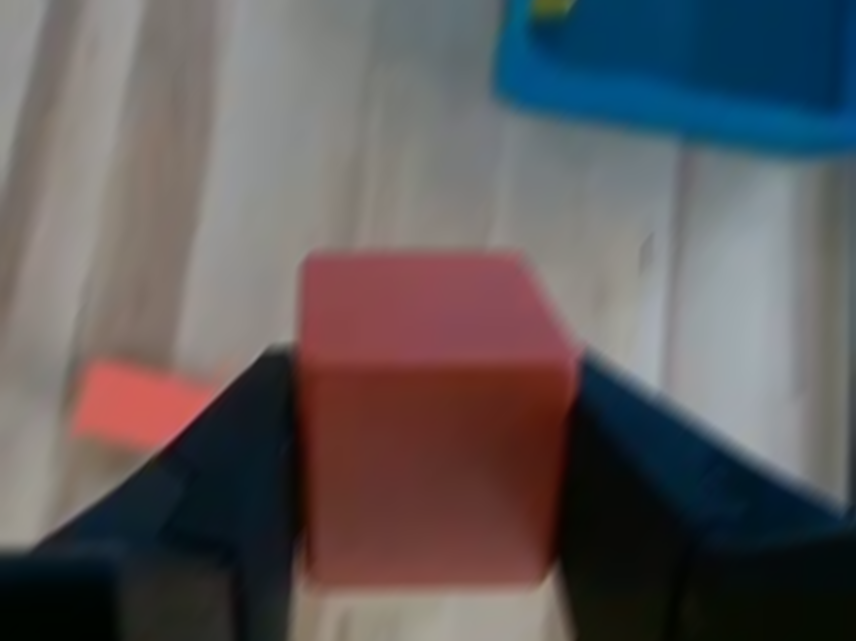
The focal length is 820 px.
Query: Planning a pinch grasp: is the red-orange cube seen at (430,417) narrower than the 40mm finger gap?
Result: Yes.
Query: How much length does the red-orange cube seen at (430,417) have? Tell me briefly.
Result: The physical length of the red-orange cube seen at (430,417) comes to roughly 40mm.
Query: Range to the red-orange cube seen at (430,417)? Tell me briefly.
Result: Relative to the camera, the red-orange cube seen at (430,417) sits at a depth of 84mm.
